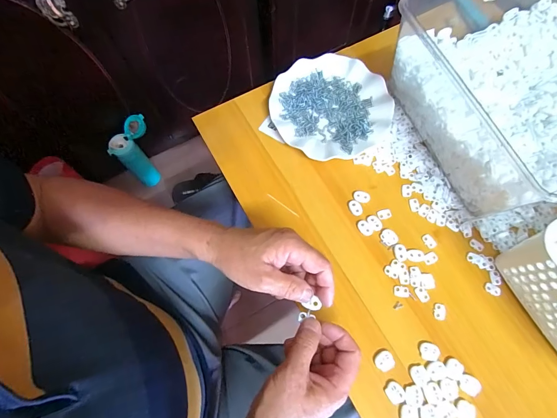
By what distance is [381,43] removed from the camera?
1.811 feet

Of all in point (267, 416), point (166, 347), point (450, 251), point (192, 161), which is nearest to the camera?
point (267, 416)

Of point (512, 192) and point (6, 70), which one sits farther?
point (6, 70)

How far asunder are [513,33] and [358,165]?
1.042 ft

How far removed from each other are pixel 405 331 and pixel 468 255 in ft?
0.44

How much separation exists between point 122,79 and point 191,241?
24.40 inches

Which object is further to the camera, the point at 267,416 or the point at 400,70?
the point at 400,70

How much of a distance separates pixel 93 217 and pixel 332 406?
31.4 cm

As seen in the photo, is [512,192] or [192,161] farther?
[192,161]

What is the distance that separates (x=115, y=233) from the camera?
347 millimetres

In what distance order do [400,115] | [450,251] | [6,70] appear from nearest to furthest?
[450,251]
[400,115]
[6,70]

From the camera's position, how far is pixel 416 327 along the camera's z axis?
1.289ft

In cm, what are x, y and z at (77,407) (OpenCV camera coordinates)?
(-14.0, 13.8, 21.9)

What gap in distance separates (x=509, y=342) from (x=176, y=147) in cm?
95.6

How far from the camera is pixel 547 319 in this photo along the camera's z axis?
0.36 m

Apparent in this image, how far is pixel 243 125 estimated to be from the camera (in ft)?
1.62

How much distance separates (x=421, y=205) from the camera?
1.468 ft

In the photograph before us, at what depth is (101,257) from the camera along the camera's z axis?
49.2 centimetres

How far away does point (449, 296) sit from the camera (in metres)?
0.41

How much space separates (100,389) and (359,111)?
1.523 feet

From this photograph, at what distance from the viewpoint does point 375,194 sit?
1.489 ft

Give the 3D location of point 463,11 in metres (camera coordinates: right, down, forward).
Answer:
(0.351, -0.374, 0.597)

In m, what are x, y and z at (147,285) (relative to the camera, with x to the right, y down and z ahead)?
(-0.201, 0.118, 0.485)
